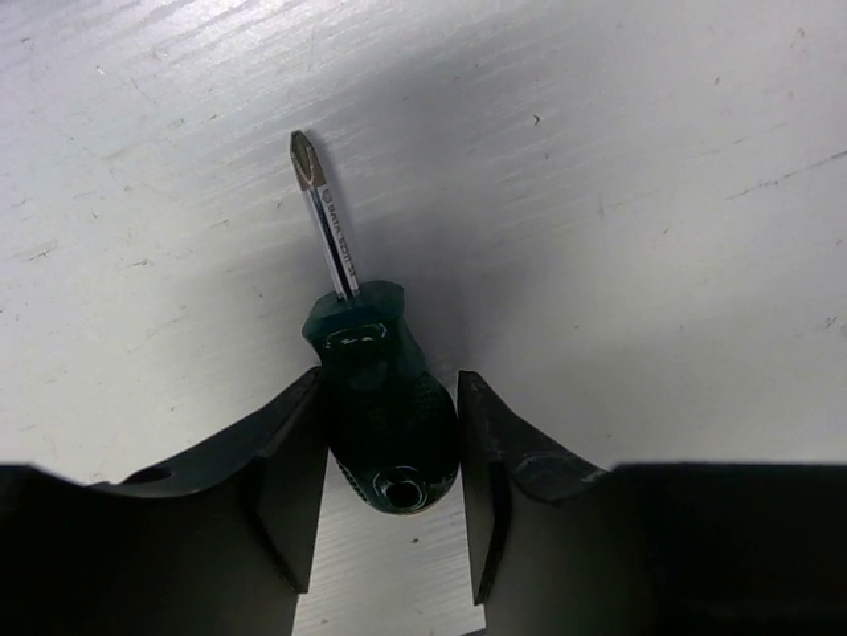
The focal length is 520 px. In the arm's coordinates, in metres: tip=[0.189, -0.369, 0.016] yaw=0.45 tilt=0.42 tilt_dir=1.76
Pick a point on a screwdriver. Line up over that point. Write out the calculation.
Screwdriver: at (377, 398)
Where the gripper would land: (394, 381)
Error right in the image ≈ -0.006 m
Error up in the image ≈ 0.011 m (measured parallel to the ground, though from here the point appears below the landing spot)
Image right, in the arm's axes = (cos(yaw), sin(yaw)) = (cos(0.45), sin(0.45)) = (0.900, 0.435)
Image up, in the arm's axes = (-sin(yaw), cos(yaw)) = (-0.435, 0.900)
Move = error right * image right + error up * image up = -0.006 * (0.900, 0.435) + 0.011 * (-0.435, 0.900) = (-0.010, 0.007) m
Target = tip + move = (0.189, -0.369) + (-0.010, 0.007) = (0.179, -0.362) m
Distance to move = sqrt((-0.010)^2 + 0.007^2) = 0.012 m
Lined up before moving (within 0.02 m)? 0.012 < 0.02, so yes
